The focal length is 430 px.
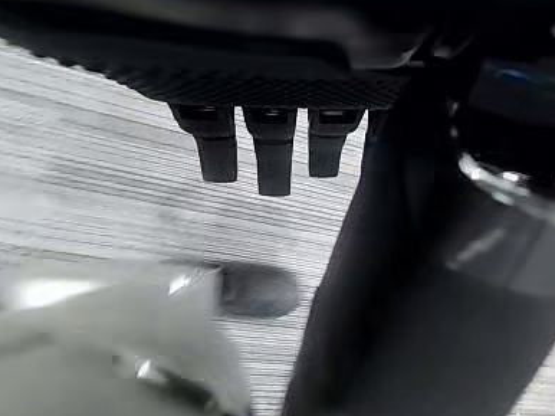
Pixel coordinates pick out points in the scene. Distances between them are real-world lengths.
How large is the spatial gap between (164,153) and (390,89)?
508 mm

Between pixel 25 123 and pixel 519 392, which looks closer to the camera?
pixel 519 392

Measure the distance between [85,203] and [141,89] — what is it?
1.621 feet

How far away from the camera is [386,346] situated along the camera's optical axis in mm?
79

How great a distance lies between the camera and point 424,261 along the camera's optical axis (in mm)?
67

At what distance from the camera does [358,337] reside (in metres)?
0.085

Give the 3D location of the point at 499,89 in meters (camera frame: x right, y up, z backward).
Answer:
(0.031, 0.017, -0.058)

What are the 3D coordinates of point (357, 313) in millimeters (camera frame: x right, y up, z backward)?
(16, -20, -85)

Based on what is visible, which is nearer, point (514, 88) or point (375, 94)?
point (514, 88)

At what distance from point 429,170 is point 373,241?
19 millimetres

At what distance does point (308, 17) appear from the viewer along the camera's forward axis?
5.9 centimetres

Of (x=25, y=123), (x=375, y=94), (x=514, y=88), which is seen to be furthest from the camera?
(x=25, y=123)

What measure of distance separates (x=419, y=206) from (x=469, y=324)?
0.069 feet

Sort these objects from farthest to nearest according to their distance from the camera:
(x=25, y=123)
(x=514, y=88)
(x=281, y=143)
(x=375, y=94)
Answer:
(x=25, y=123) → (x=281, y=143) → (x=375, y=94) → (x=514, y=88)

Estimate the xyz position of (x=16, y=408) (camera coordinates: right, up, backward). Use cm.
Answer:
(-9.4, -7.2, -17.0)

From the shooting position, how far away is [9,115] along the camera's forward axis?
1.724 ft

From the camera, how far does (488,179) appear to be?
5.8cm

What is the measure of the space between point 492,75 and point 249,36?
0.114 ft

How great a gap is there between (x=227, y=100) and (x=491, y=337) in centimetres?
6.5

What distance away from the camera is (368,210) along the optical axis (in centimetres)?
7.7

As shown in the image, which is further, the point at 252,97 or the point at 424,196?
the point at 252,97

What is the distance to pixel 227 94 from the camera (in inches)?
3.42

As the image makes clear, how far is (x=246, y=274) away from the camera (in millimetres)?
573
